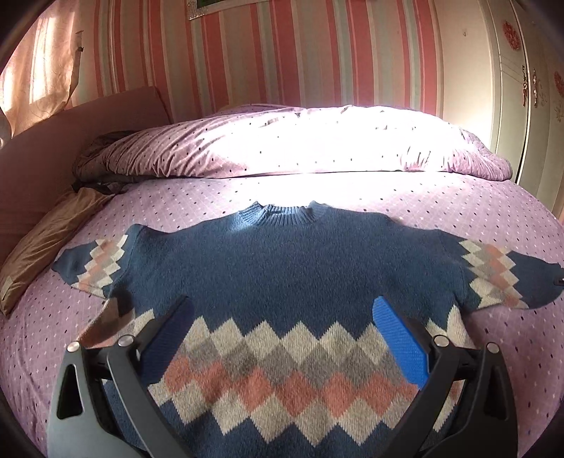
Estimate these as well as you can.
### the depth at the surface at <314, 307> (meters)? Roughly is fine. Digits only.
0.26

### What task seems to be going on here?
It looks like a sweater laid out flat on a bed is about to be folded or picked up, though the photo alone can't confirm it.

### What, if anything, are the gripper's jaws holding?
The jaws look open and don't seem to be holding anything, though they are over the lower part of the sweater.

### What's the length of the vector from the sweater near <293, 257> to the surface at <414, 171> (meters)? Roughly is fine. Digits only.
0.56

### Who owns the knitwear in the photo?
The photo can't show who owns it.

